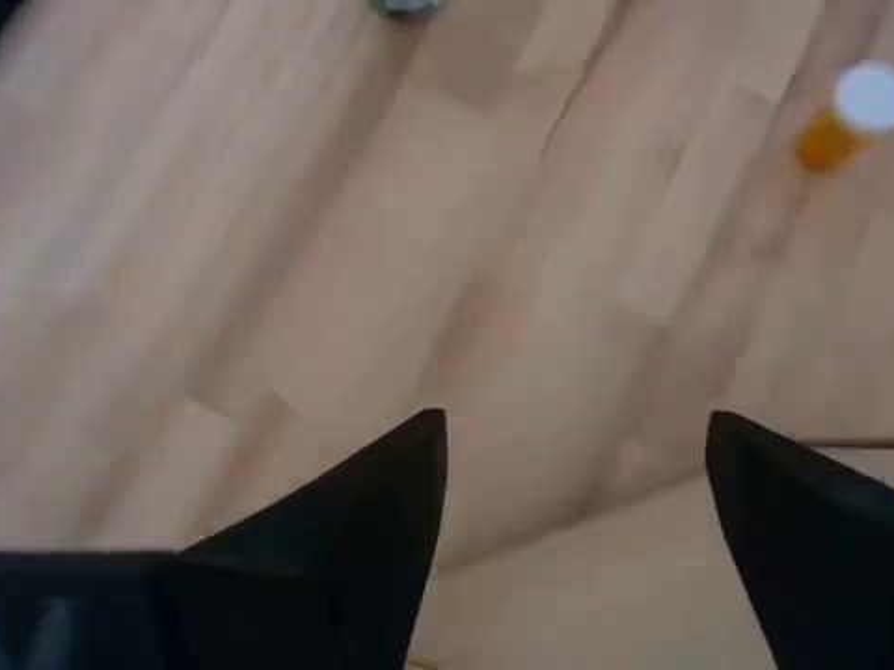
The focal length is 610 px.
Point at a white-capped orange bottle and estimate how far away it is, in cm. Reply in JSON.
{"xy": [868, 108], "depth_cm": 36.7}
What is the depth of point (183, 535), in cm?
37.6
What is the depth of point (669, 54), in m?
0.44
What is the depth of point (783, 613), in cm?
8.3
